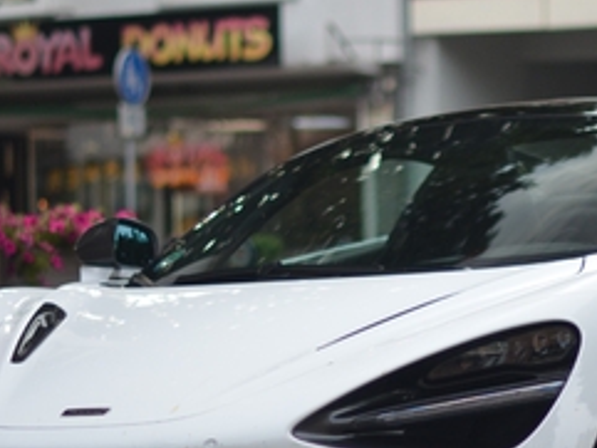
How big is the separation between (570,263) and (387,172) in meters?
1.06

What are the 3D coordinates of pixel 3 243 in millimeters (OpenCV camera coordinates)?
(-1425, 98, 11081)

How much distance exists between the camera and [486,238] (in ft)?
17.9

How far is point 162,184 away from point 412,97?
391 centimetres

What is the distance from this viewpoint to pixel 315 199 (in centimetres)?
608

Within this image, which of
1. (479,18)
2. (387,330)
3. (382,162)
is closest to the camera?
(387,330)

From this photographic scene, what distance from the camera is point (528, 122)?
611 cm

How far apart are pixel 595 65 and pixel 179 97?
527 centimetres

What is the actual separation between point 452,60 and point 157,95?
3.90 meters

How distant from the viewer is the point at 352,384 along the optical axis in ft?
15.3

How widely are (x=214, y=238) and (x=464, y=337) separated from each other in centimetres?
150

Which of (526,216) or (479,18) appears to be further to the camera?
(479,18)

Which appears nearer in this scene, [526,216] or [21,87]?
[526,216]

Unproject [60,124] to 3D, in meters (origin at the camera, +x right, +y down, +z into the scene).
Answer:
(-3.08, -1.28, 29.71)

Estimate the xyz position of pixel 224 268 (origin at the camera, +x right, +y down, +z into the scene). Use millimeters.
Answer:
(-189, 114, 5804)

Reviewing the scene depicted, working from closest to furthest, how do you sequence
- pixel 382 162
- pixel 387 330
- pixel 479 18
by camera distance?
pixel 387 330, pixel 382 162, pixel 479 18

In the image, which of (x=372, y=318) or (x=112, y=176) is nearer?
(x=372, y=318)

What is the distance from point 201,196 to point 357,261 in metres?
23.3

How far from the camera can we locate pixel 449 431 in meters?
4.66

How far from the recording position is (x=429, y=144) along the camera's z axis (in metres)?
6.12

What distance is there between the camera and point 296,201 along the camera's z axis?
6.12 metres

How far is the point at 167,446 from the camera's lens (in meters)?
4.63

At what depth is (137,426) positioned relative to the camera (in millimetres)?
4708
